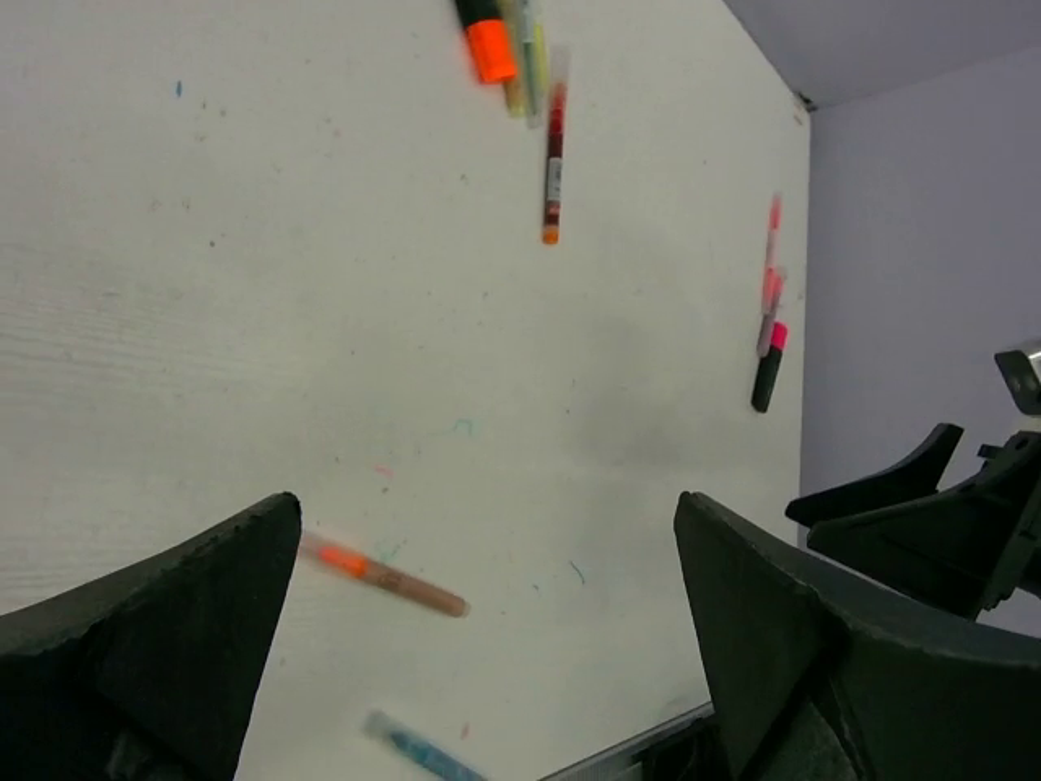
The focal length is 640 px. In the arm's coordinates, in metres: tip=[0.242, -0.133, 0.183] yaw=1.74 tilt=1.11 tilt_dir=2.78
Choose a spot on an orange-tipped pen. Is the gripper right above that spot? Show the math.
Orange-tipped pen: at (387, 576)
Where the gripper would land: (210, 462)
Offset right in the image ~ 0.093 m
Offset up in the image ~ -0.064 m
Image right, in the arm's axes = (cos(yaw), sin(yaw)) = (cos(1.74), sin(1.74)) = (-0.168, 0.986)
Image up, in the arm's axes = (-sin(yaw), cos(yaw)) = (-0.986, -0.168)
Move = offset right * image right + offset up * image up = 0.093 * (-0.168, 0.986) + (-0.064) * (-0.986, -0.168) = (0.047, 0.102) m
Goal = tip + move = (0.242, -0.133) + (0.047, 0.102) = (0.289, -0.031) m
Distance to move = sqrt(0.047**2 + 0.102**2) = 0.112 m
Lined up (within 0.02 m)? 0.112 >= 0.02, so no
